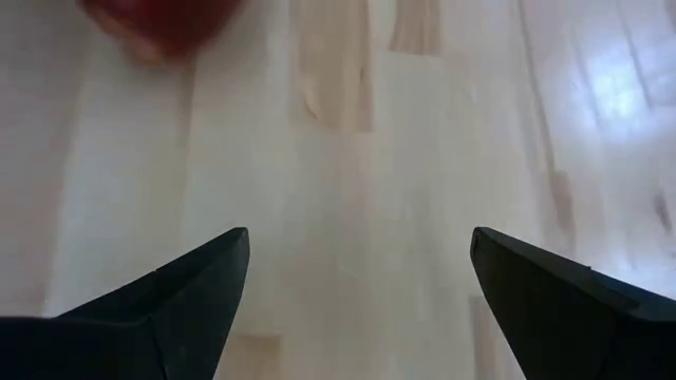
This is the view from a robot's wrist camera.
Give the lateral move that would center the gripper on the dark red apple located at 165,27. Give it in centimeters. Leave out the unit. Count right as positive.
-9.3
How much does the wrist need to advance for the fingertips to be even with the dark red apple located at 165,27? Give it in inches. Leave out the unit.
3.3
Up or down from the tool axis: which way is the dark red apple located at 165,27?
up
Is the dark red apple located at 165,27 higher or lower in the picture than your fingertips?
higher
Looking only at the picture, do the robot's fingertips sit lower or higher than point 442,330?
higher
